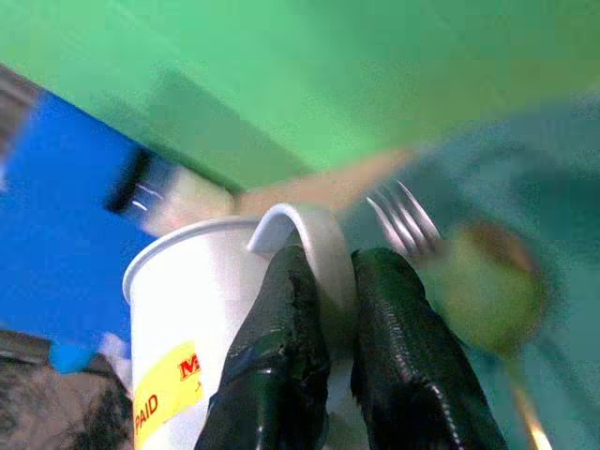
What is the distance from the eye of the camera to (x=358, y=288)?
0.077 meters

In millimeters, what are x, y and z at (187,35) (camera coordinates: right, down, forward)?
(-81, -134, 267)

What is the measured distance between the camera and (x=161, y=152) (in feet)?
1.674

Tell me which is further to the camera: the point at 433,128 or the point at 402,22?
the point at 433,128

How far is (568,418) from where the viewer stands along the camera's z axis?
0.119 meters

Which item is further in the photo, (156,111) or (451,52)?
(156,111)

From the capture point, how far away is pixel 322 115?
0.295 meters

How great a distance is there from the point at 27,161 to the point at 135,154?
15.2 centimetres

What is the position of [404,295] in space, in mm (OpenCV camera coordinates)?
(19, 13, 70)

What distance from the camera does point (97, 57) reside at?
0.341 m

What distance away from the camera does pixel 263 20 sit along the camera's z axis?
227mm

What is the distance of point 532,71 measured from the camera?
19.0cm

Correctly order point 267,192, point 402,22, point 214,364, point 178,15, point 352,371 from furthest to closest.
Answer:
point 267,192
point 178,15
point 402,22
point 214,364
point 352,371

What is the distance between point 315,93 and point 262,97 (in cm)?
5.3

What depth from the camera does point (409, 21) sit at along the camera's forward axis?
0.191 metres

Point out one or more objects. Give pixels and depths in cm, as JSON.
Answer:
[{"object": "white mug", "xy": [187, 337], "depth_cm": 12.5}, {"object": "yellow label", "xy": [168, 393], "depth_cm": 11.6}]

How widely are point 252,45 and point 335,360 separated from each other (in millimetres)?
230

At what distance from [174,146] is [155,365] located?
394 mm
